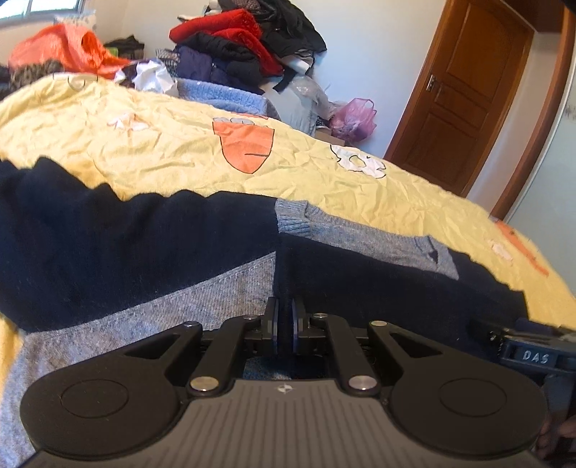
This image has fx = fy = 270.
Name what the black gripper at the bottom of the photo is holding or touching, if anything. Navy and grey fabric
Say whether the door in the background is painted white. No, the door is brown.
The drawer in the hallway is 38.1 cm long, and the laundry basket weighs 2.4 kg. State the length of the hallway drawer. 38.1 cm
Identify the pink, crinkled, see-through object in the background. It is a plastic bag.
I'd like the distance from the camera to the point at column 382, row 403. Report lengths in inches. 2.0 in
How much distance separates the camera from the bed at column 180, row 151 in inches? 10.6 in
